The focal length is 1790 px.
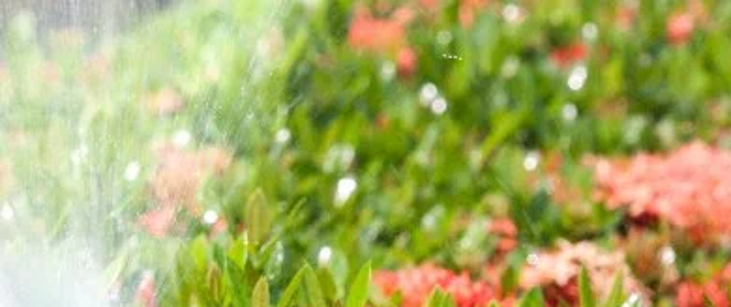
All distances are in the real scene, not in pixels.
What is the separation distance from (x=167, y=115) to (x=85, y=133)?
0.86 metres

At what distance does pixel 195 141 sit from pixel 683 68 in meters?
1.35

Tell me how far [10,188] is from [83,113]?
241 millimetres

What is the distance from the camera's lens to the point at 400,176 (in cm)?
345

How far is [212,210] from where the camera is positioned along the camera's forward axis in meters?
2.84

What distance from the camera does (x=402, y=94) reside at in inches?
153

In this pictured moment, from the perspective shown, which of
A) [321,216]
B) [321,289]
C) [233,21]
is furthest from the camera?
[233,21]

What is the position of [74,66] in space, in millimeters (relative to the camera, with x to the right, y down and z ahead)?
(-459, -137, 2795)

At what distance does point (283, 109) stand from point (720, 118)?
107 centimetres

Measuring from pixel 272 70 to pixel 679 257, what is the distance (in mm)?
918

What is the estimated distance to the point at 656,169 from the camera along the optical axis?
339 cm

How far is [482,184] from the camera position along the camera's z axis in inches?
135

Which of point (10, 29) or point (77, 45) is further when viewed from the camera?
point (10, 29)

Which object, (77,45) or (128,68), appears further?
(128,68)

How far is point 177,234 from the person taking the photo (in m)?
2.56

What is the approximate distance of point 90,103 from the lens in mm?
2933

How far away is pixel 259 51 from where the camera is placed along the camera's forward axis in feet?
12.0

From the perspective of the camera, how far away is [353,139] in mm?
3517

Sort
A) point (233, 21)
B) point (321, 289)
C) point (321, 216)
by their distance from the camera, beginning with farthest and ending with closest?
point (233, 21), point (321, 216), point (321, 289)

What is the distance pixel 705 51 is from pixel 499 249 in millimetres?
1314

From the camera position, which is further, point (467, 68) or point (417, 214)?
point (467, 68)

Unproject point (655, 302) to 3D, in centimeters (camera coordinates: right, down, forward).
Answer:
(49, 25, 305)

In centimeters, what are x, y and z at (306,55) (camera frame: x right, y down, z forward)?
(-13, -22, 396)
